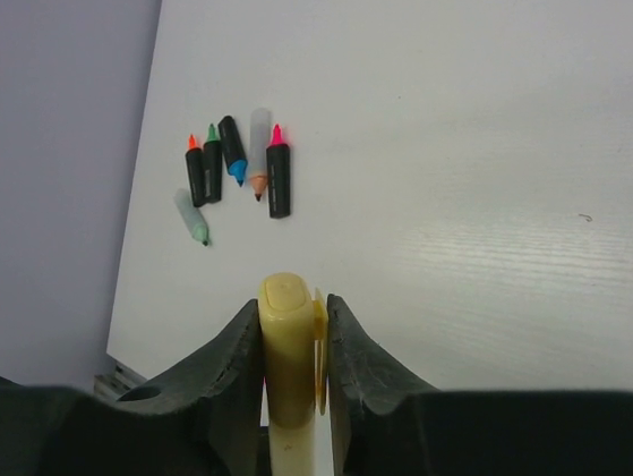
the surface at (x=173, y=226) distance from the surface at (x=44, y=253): 207 mm
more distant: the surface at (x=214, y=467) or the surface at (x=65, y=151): The surface at (x=65, y=151)
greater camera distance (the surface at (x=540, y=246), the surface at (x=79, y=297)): The surface at (x=79, y=297)
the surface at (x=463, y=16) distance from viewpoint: 344 mm
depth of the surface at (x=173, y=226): 599 mm
